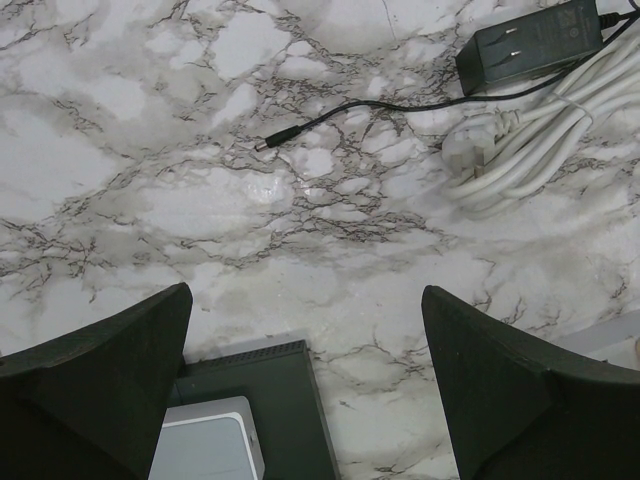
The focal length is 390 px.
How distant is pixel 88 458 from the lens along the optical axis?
85mm

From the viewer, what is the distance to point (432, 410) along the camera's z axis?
31.7 centimetres

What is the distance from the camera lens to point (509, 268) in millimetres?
299

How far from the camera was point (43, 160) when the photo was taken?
0.30 meters

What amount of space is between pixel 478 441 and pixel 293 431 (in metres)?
0.23

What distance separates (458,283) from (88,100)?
1.024 ft

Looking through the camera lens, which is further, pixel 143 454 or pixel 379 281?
pixel 379 281

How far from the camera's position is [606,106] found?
0.25 meters

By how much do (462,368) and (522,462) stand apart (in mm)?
32

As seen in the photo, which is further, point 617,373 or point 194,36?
point 194,36

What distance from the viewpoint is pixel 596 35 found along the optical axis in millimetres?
234

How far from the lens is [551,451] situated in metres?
0.07

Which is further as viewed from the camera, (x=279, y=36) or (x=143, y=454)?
(x=279, y=36)

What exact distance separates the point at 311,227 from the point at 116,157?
6.19 inches

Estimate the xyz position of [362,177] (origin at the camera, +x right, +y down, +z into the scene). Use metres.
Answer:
(0.029, -0.050, 0.293)

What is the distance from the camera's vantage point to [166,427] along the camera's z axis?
0.27 meters

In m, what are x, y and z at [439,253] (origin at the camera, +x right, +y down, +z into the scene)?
(0.089, 0.007, 0.299)
